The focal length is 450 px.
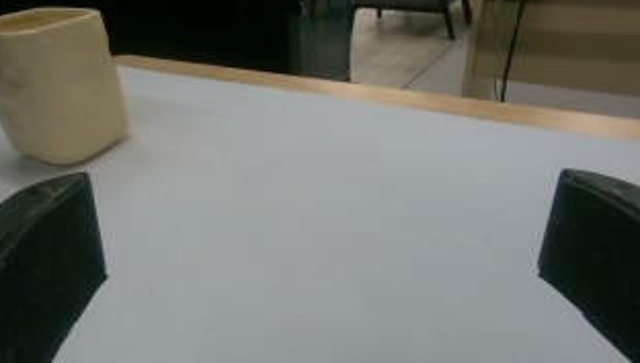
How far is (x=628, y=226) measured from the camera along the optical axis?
2.95 inches

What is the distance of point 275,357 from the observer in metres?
0.199

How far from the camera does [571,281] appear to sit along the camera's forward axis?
86 mm

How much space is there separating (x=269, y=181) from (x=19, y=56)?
0.199 meters

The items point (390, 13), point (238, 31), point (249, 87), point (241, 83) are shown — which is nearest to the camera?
point (249, 87)

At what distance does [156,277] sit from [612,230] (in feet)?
0.739

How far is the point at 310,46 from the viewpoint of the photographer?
1.840 metres

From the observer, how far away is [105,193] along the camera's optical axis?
32.6cm

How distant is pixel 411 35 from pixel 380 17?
72.8cm

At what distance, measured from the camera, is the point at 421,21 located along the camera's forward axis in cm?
386.2

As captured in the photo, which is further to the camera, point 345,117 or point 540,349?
point 345,117

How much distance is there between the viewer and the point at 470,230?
27.5cm

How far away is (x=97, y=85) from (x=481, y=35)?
1.418m

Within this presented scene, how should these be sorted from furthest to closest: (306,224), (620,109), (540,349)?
(620,109)
(306,224)
(540,349)

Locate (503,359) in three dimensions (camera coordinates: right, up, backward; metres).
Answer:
(0.079, -0.078, -0.196)

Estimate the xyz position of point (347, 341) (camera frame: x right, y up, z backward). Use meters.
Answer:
(0.013, -0.075, -0.206)

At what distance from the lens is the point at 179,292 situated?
23.5cm

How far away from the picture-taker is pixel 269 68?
1.638 meters

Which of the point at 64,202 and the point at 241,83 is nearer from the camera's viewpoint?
the point at 64,202

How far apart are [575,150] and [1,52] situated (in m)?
0.431

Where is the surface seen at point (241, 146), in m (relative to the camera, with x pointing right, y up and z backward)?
(-0.069, 0.030, -0.387)

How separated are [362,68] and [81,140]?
2619 mm

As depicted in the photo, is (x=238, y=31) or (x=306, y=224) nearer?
(x=306, y=224)
